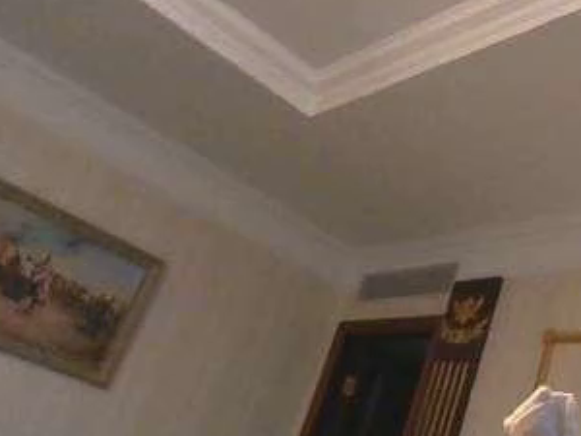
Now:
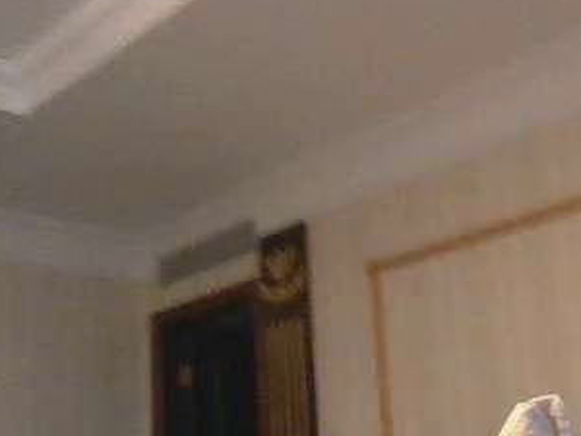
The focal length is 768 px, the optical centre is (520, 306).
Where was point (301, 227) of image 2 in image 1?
[497, 283]
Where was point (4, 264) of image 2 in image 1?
[244, 238]
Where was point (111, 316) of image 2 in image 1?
[308, 312]
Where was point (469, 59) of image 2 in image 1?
out of view
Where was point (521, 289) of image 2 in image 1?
out of view
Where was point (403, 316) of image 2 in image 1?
[563, 390]
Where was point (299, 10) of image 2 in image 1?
[565, 85]
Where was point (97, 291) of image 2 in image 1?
[306, 286]
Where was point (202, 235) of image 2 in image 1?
[408, 266]
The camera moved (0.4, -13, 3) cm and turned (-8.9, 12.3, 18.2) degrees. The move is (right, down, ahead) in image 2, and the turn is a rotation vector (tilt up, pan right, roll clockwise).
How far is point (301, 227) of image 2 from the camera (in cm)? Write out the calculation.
In image 1: (497, 283)
Lens distortion: small
Corrected for the turn = (497, 283) rotated by (8.9, -12.3, -18.2) degrees = (303, 197)
Parallax in y = 197 - 227 = -30 px
Pixels from centre = 197 - 306 = -109 px
Depth = (focal length * move down - pixels from centre * move ahead) / parallax = (768 * (-13) - (-109) * 3) / (-30) = (-9984 - (-327)) / (-30) = -9657 / (-30) = 321.9 cm
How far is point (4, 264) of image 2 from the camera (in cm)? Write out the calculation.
In image 1: (244, 238)
Lens distortion: too large to triangulate
Estimated depth: about 337.6 cm
